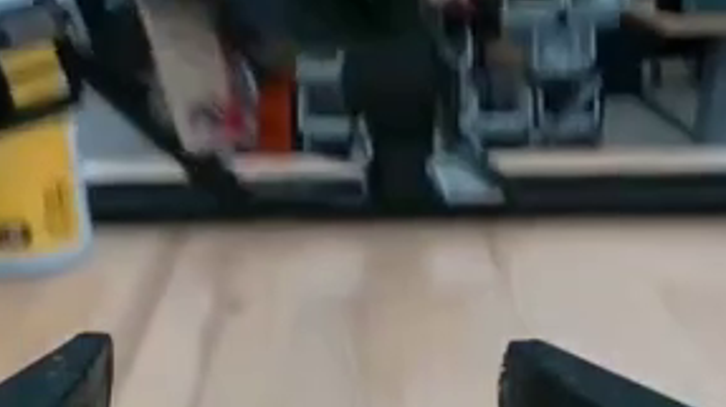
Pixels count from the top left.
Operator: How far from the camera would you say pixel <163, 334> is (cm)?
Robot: 51.2
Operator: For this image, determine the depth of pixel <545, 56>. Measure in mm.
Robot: 2254
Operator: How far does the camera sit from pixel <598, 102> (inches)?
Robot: 92.4
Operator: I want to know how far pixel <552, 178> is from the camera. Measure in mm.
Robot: 749
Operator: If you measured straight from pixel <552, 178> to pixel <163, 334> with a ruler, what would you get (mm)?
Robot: 389
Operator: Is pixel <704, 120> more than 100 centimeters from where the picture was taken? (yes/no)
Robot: yes
